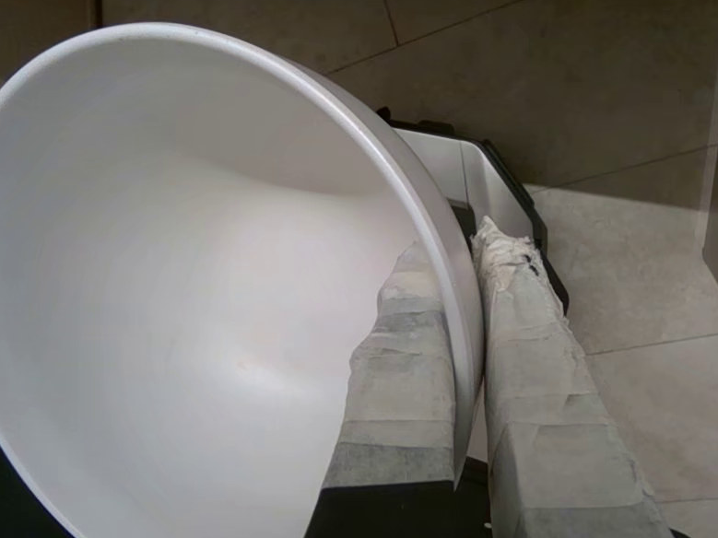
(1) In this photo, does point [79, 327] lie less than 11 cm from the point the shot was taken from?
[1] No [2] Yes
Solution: 1
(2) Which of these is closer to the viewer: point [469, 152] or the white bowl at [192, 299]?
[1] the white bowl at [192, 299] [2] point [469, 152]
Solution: 1
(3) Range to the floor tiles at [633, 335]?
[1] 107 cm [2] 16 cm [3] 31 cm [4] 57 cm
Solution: 1
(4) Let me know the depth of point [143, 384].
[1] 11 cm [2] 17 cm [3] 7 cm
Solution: 2
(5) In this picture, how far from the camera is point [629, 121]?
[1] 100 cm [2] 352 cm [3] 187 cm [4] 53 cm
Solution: 1
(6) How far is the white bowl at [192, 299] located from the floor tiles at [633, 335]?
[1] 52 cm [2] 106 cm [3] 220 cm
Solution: 2
